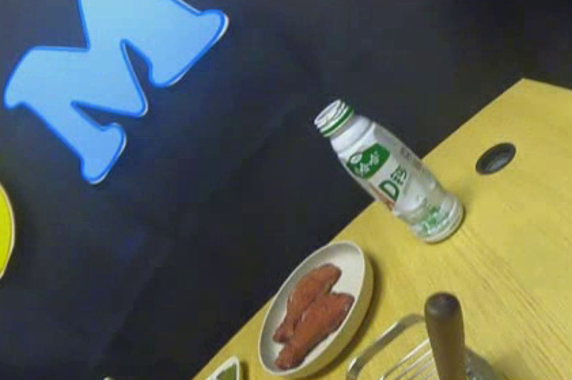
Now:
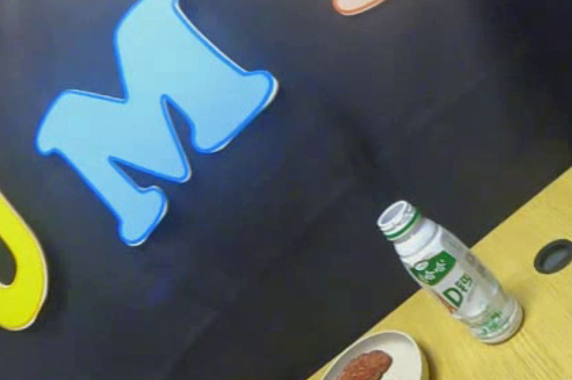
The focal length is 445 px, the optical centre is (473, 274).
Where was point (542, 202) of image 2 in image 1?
[488, 114]
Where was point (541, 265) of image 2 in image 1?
[483, 167]
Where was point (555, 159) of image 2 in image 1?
[500, 75]
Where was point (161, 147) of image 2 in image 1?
[120, 86]
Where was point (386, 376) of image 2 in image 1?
[334, 287]
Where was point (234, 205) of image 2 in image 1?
[189, 133]
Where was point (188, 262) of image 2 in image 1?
[146, 193]
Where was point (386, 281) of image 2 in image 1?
[336, 196]
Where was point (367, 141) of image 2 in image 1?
[314, 66]
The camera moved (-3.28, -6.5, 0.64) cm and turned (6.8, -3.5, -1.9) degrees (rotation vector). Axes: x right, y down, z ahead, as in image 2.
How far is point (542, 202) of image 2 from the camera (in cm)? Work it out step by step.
Same point in image 1: (488, 114)
Lens distortion: too large to triangulate
Estimated depth ~ 60.9 cm
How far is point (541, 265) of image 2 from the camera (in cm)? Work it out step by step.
Same point in image 1: (483, 167)
Lens distortion: too large to triangulate
Estimated depth ~ 50.9 cm
